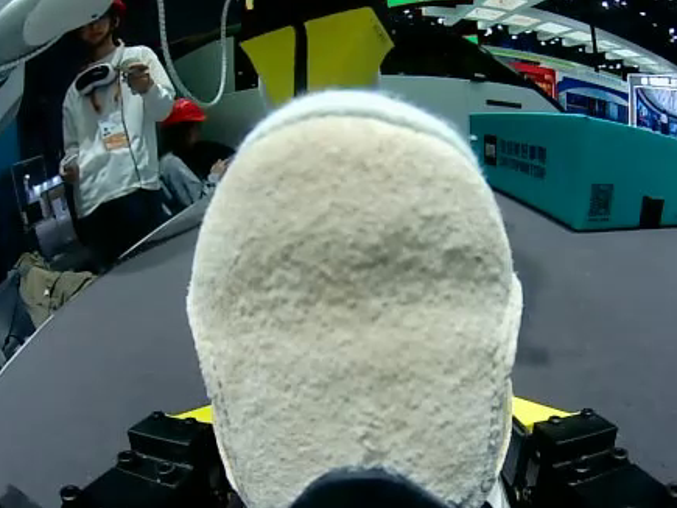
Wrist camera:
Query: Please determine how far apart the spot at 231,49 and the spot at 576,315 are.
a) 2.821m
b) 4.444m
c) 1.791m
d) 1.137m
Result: a) 2.821m
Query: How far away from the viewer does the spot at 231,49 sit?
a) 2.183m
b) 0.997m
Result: a) 2.183m
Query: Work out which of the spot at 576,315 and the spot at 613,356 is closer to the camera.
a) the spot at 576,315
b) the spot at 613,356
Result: b) the spot at 613,356
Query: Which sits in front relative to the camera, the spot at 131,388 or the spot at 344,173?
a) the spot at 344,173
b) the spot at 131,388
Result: a) the spot at 344,173
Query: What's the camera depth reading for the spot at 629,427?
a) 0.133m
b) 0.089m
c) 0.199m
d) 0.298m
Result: b) 0.089m
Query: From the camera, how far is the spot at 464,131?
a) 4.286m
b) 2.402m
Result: b) 2.402m
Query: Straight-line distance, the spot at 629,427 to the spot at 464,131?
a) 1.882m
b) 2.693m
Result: b) 2.693m
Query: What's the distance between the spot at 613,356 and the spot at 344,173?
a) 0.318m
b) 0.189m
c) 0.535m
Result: b) 0.189m
